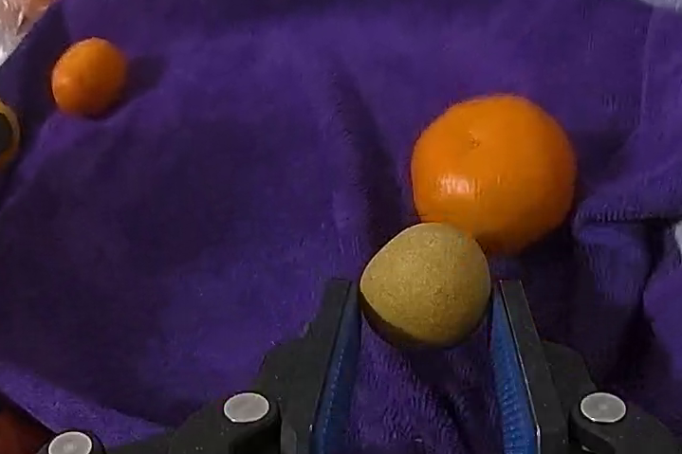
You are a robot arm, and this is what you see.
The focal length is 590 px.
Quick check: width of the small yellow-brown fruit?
26 mm
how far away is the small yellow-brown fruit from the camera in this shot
109 mm
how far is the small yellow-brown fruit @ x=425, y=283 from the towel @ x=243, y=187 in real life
112 mm
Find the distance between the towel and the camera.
200 mm
